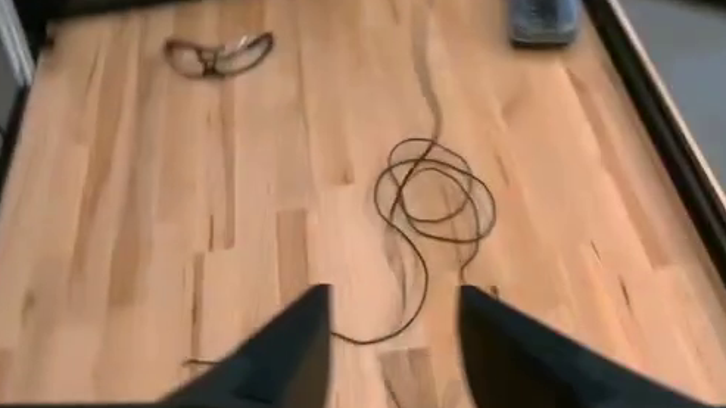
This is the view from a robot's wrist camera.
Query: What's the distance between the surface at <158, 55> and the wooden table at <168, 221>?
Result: 25.6 centimetres
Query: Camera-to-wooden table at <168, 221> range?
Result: 50.3 centimetres
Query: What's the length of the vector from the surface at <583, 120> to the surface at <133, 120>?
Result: 52.4 centimetres
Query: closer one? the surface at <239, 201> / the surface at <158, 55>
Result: the surface at <239, 201>
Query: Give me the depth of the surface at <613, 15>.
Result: 58.7 centimetres
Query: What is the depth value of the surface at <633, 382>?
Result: 6.2 centimetres
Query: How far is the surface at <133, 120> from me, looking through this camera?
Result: 57.5 centimetres
